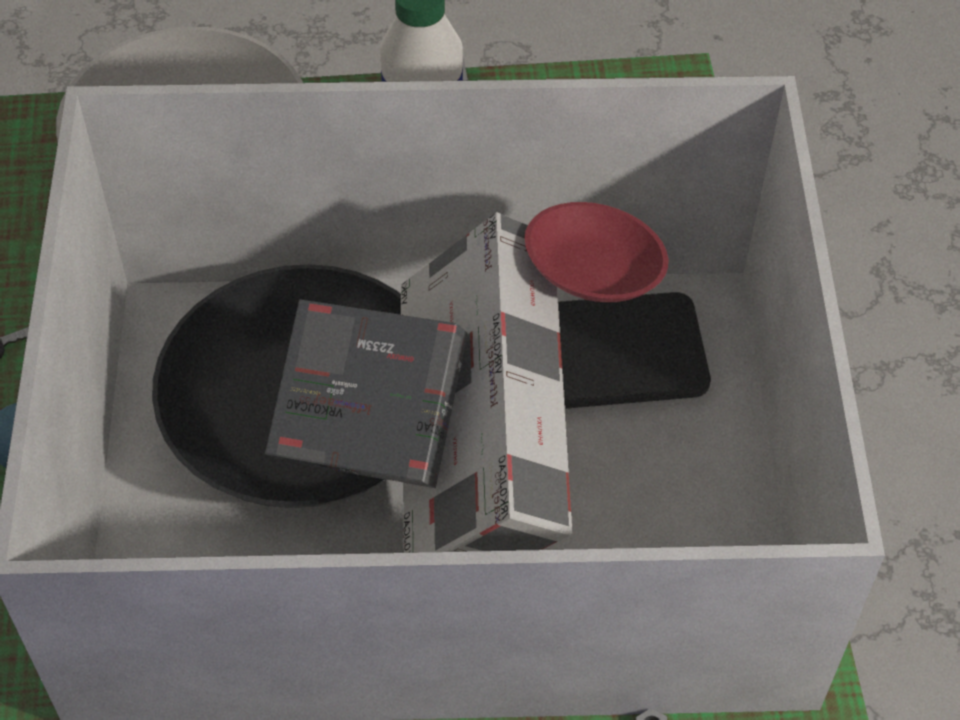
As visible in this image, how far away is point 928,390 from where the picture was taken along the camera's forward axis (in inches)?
84.73

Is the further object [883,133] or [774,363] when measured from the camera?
[883,133]

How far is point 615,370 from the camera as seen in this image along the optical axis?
1009 mm

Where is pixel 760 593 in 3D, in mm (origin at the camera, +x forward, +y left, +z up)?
(785, -131, -109)

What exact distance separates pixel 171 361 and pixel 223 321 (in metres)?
0.045

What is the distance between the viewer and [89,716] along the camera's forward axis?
87.7 centimetres

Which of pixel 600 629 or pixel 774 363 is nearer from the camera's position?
pixel 600 629

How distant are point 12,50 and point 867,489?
1991mm

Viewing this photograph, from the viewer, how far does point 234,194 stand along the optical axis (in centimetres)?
98.9

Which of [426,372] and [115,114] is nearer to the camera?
[426,372]

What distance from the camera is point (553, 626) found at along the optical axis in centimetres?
80.7

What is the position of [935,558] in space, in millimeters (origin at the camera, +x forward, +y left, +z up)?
(2012, -544, -237)

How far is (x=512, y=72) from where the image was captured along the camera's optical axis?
1168 millimetres

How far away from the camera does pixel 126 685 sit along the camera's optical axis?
848mm

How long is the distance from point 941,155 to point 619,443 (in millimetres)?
1546

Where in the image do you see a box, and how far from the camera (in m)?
(494,401), 0.856 m

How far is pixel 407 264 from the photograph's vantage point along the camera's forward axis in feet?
3.436

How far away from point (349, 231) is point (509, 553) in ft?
1.062
